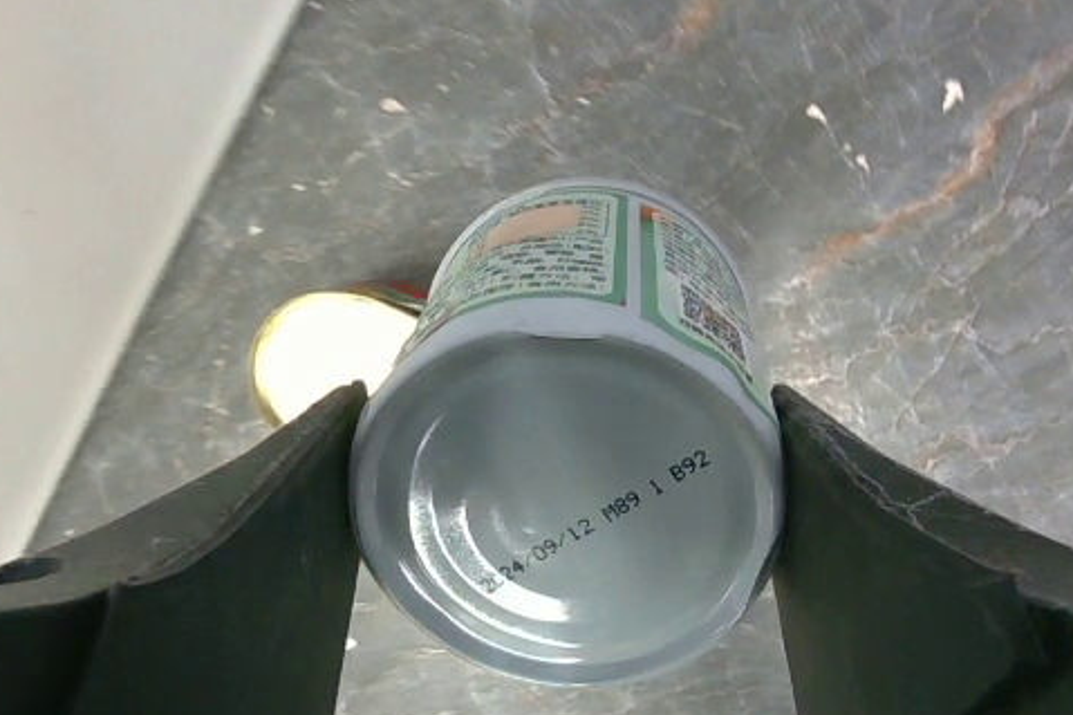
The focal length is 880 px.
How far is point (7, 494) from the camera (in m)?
0.35
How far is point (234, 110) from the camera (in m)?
0.34
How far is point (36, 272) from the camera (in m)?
0.29
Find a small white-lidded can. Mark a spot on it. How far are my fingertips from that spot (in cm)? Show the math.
Where the fingertips would meet: at (564, 417), depth ≈ 14.9 cm
Small white-lidded can: at (567, 449), depth ≈ 12.2 cm
Ahead = object depth − fingertip depth = 12.2 − 14.9 = -2.7 cm
Right of the fingertips ≈ 0.1 cm
Down from the fingertips ≈ 0.1 cm
Distance = √(ahead² + right² + down²) = √((-2.7)² + 0.1² + 0.1²) = 2.7 cm
